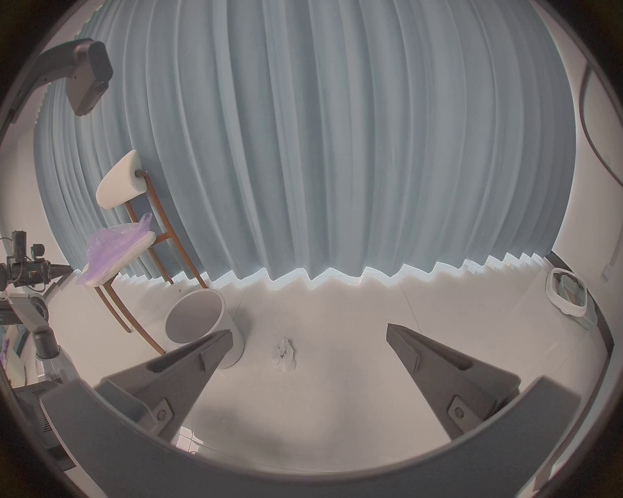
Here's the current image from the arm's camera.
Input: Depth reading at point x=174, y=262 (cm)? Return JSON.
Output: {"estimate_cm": 92.4}
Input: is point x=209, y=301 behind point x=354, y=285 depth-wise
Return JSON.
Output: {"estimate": false}
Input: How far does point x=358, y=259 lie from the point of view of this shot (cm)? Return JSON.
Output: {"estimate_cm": 76.1}
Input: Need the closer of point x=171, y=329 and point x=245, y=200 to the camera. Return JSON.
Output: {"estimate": "point x=171, y=329"}
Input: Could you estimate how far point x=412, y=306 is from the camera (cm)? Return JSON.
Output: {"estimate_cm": 66.0}
